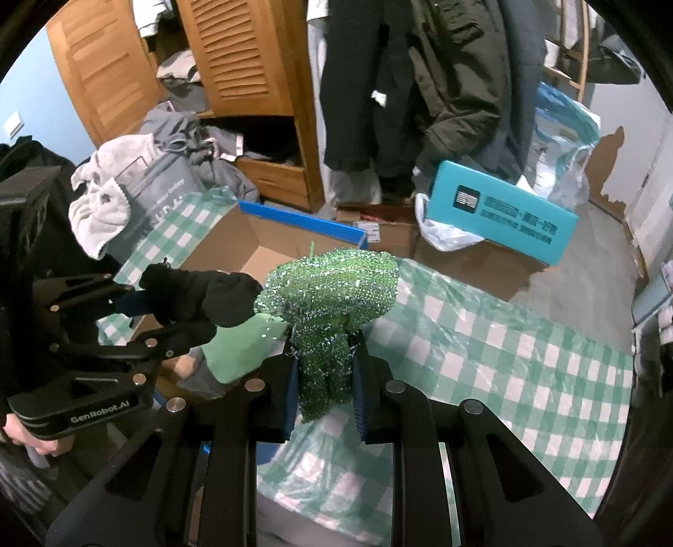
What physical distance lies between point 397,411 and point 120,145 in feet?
3.126

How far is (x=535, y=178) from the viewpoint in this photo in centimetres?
38.3

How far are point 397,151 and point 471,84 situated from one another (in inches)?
9.47

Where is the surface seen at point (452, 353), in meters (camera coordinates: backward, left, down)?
(-0.322, -0.178, 0.115)

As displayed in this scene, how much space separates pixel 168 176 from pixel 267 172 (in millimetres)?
433

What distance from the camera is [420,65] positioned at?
39.6cm

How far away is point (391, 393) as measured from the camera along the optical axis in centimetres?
7.3

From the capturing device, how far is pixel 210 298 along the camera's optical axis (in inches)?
5.60

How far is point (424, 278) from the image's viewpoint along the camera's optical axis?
0.375 metres

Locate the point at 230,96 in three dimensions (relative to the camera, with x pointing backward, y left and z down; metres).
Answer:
(-0.684, 0.321, -0.590)

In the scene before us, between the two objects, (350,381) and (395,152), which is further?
(395,152)

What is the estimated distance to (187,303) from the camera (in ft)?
0.462

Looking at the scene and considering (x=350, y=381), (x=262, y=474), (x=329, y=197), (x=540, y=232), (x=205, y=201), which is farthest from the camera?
(x=329, y=197)

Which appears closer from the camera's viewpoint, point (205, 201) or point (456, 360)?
point (456, 360)

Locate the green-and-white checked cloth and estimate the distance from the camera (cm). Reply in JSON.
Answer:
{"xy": [484, 337], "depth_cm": 32.3}

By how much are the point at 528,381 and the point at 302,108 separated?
0.846 metres

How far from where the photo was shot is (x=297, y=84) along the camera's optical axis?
0.596 meters

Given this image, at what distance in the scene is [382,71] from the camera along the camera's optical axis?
1.398 feet
